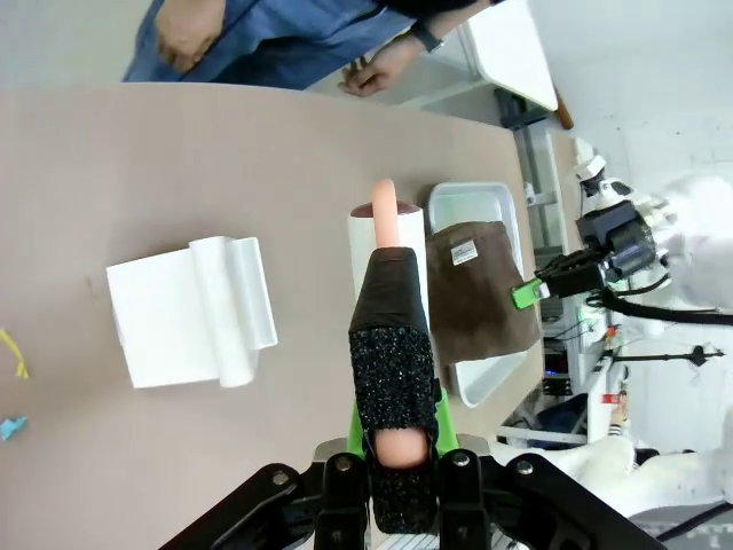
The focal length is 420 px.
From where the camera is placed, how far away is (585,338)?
5.729ft

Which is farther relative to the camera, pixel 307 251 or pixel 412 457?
pixel 307 251

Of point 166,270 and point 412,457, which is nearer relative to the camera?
point 412,457

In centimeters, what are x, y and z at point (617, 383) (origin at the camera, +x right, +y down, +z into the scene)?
(156.9, 63.7, 221.5)

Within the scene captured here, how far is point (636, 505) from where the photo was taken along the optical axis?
0.599 metres

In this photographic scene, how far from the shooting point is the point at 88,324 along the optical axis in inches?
11.04

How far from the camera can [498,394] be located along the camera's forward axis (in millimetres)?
762

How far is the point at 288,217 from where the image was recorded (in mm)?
431

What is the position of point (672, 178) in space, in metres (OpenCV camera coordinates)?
(2.388, -0.801, 2.550)

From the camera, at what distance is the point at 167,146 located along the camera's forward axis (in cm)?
33.4

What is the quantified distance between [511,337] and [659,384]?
3.420m

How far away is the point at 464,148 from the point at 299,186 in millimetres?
391

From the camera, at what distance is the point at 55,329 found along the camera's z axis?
0.849ft

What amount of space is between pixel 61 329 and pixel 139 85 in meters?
0.223

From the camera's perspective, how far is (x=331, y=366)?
1.529 feet

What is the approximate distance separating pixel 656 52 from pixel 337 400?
3.500 meters

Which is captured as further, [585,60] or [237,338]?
[585,60]

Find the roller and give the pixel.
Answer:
[388, 234]
